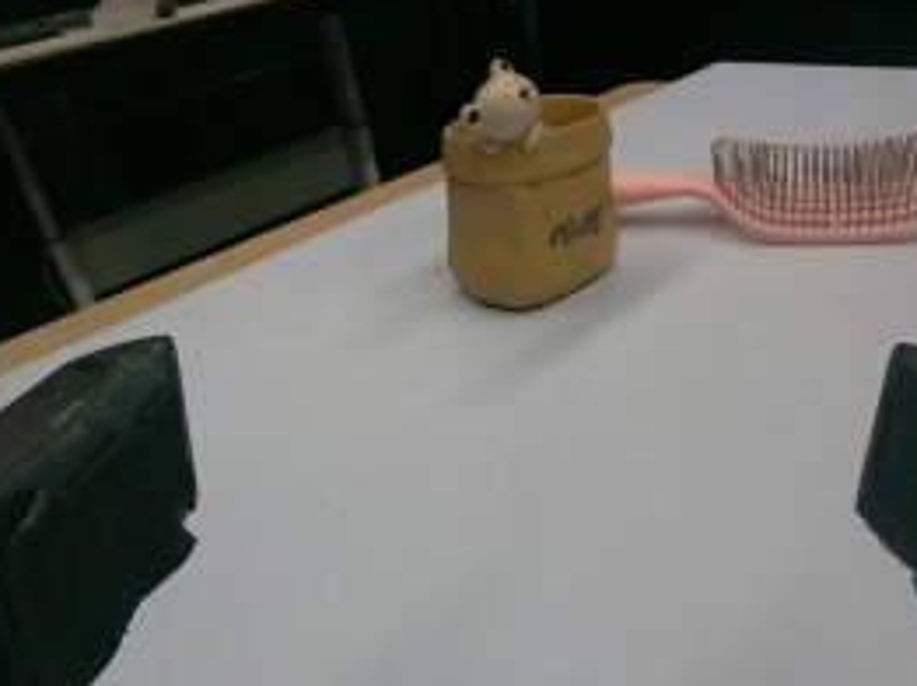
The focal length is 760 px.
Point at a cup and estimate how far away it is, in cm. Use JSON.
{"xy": [530, 201], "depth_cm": 32.8}
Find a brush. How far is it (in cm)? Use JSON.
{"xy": [834, 183], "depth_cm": 37.3}
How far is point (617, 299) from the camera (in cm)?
35.5
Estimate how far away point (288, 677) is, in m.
0.20
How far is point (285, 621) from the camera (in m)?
0.22
